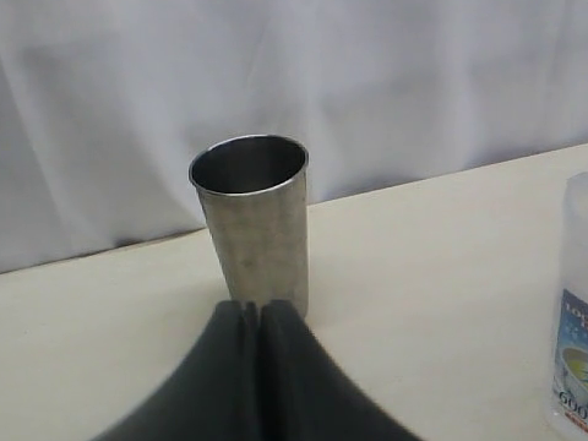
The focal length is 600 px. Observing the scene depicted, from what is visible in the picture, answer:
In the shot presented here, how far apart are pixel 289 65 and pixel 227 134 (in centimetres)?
9.0

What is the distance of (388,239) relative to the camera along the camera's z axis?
599 millimetres

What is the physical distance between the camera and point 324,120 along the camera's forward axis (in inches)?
24.17

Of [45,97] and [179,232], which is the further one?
[179,232]

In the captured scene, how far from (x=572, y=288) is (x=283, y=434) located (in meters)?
0.300

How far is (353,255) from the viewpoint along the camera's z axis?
58.5 centimetres

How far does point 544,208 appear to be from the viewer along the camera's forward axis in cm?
61.3

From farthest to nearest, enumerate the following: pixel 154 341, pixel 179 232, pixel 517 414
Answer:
1. pixel 179 232
2. pixel 154 341
3. pixel 517 414

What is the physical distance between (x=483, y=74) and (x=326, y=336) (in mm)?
322

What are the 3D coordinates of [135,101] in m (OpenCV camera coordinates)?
(-0.146, -0.110, 0.549)

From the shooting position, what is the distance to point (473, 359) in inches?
18.33

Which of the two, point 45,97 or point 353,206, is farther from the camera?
point 353,206

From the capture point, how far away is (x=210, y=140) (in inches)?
23.38

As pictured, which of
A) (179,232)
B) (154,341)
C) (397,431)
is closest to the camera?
(397,431)

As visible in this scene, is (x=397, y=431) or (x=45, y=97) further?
(x=45, y=97)

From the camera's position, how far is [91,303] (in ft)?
1.871

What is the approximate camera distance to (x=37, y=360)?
0.515 metres

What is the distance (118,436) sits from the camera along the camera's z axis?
6.7 cm

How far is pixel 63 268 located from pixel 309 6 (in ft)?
1.178

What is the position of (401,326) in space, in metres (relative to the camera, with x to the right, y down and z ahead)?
(0.087, 0.086, 0.501)

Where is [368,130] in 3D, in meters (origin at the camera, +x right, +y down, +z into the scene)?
(0.077, -0.094, 0.634)

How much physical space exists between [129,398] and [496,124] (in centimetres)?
46.8

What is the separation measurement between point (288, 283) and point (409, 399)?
12.3cm
